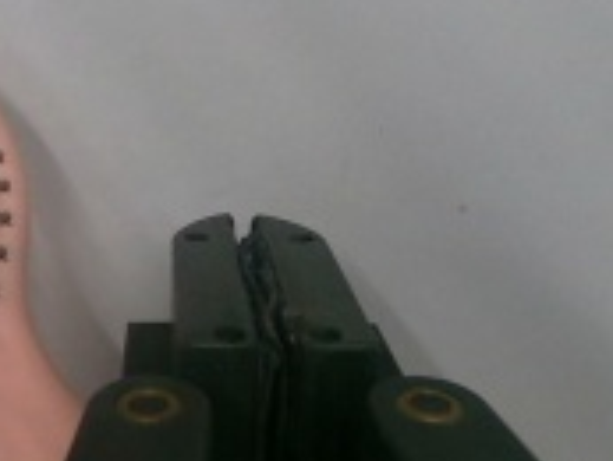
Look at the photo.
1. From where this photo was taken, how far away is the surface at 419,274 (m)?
Approximately 0.119 meters
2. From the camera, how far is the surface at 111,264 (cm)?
Approximately 11.1 centimeters
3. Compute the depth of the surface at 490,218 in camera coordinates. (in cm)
Approximately 12.2 centimeters
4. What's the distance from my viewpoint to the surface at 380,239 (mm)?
Approximately 119 millimeters
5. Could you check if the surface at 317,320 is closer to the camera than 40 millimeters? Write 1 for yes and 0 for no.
0
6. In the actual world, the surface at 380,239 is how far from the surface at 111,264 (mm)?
Approximately 40 millimeters
